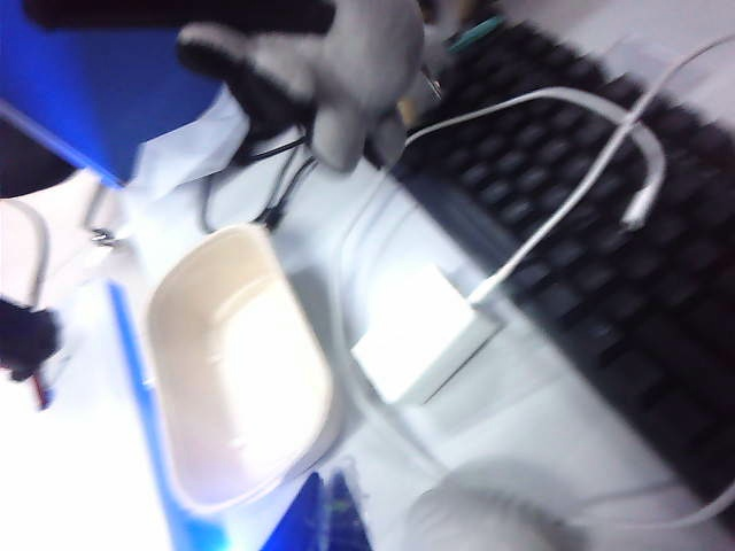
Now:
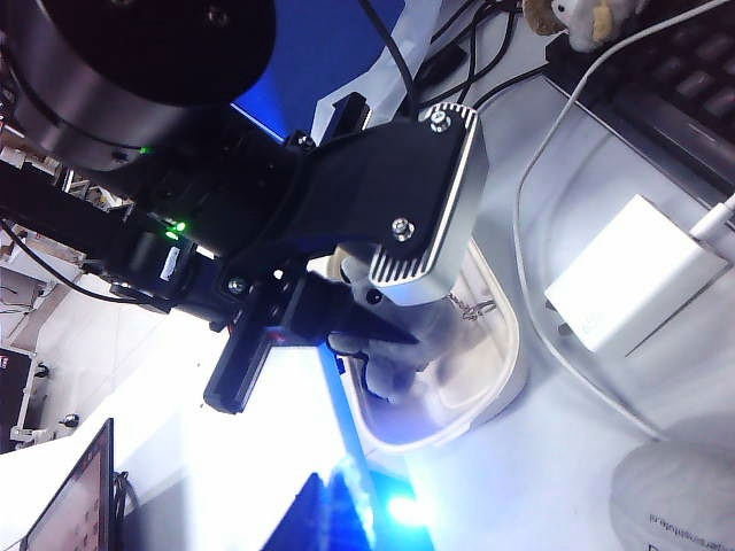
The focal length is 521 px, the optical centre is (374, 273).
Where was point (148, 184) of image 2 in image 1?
moved
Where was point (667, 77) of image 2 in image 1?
[457, 165]
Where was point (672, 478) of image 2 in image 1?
[448, 519]
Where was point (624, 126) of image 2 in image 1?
[425, 202]
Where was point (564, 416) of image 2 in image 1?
[371, 463]
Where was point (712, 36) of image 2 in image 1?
[492, 134]
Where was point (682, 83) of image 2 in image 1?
[468, 171]
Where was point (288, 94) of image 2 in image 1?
[112, 130]
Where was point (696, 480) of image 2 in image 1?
[466, 520]
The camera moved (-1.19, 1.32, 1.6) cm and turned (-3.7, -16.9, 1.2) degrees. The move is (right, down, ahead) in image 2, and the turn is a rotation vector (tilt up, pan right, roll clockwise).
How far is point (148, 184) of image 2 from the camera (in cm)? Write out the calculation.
Same point in image 1: it moved, so can't triangulate
Estimated depth ≈ 19.4 cm
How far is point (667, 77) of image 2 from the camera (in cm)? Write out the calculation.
Same point in image 1: (457, 165)
Lens distortion: small
Corrected for the turn = (457, 165) rotated by (3.7, 16.9, -1.2) degrees = (628, 113)
Disparity in x = 628 - 667 = -39 px
Pixels from centre = 628 - 374 = 254 px
Depth = (focal length · move right - pixels from centre · move ahead) / disparity = (521 · (-1.19) - 254 · 1.6) / (-39) = (-619.99 - 406.4) / (-39) = -1026.39 / (-39) = 26.3 cm
